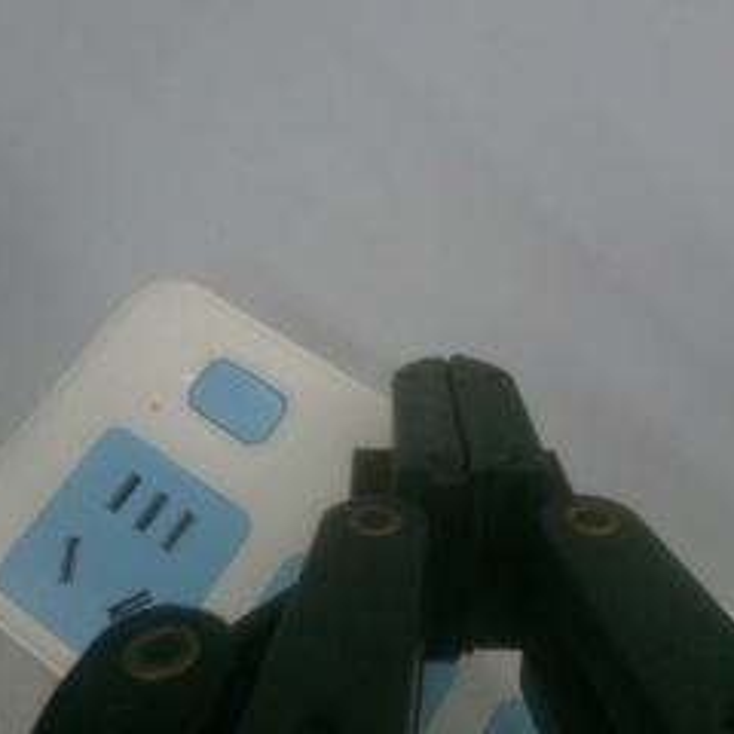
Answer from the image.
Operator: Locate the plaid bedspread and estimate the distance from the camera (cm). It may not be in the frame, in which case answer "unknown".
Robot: unknown
